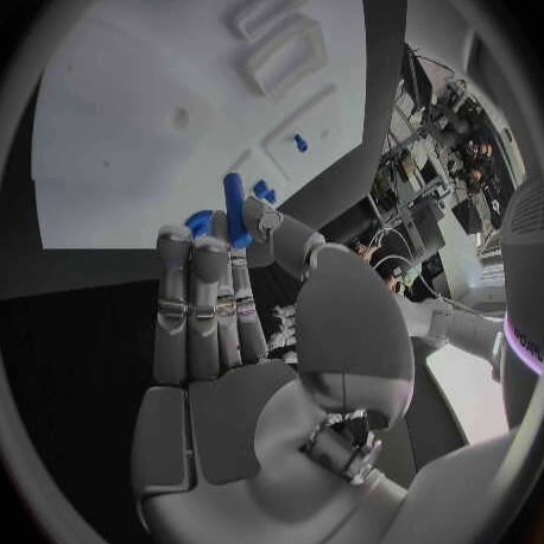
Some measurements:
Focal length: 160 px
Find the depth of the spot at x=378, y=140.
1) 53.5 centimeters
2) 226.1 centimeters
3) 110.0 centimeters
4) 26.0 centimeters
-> 4)
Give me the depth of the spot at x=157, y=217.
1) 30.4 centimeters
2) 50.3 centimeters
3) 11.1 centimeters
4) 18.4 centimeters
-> 4)
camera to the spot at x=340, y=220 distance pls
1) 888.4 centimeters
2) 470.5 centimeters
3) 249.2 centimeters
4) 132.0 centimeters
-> 4)
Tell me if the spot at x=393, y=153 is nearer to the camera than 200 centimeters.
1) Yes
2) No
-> 1)
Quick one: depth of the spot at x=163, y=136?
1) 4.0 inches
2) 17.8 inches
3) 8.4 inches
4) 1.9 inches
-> 1)
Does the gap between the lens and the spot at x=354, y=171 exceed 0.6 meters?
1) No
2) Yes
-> 1)
